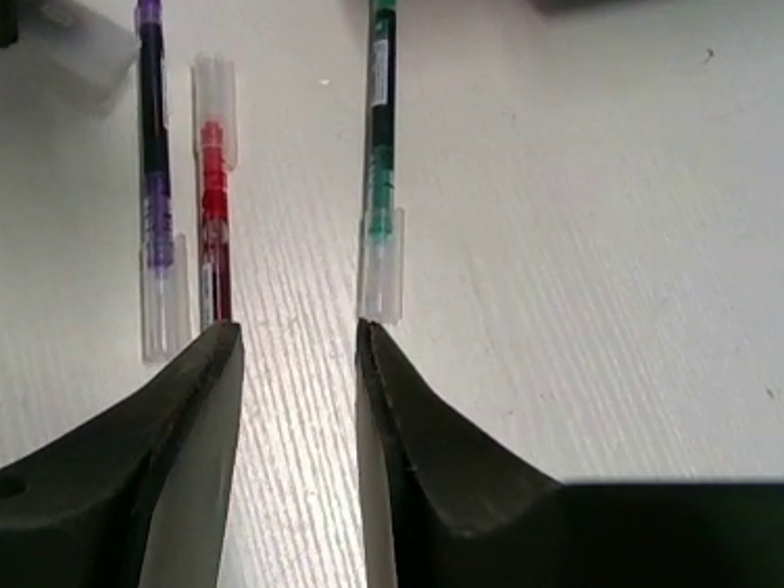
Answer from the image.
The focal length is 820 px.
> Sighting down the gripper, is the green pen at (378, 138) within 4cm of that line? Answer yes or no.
no
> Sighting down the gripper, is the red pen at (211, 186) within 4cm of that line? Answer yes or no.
no
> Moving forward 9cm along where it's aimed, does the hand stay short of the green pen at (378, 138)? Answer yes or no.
yes
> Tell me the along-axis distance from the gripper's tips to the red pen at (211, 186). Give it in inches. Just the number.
4.7
